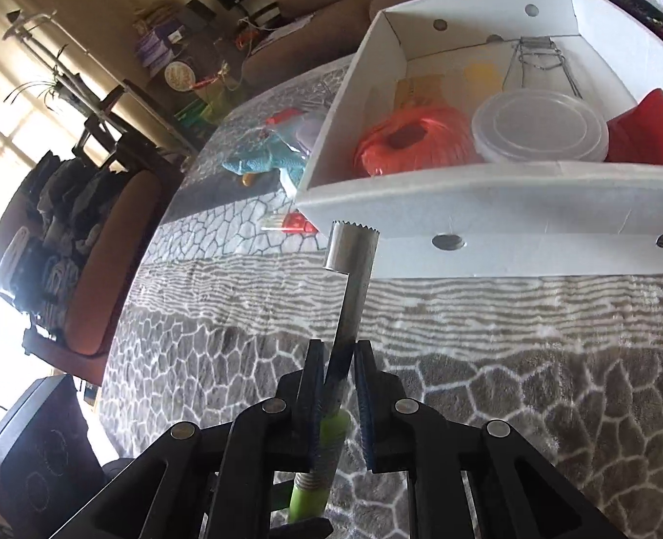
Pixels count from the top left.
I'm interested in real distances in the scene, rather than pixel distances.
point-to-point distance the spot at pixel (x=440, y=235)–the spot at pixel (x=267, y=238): 22.0 centimeters
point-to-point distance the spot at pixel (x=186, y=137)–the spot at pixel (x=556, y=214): 160.5 centimeters
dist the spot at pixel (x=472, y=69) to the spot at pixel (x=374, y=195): 19.2 centimeters
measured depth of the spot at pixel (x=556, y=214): 11.4 centimeters
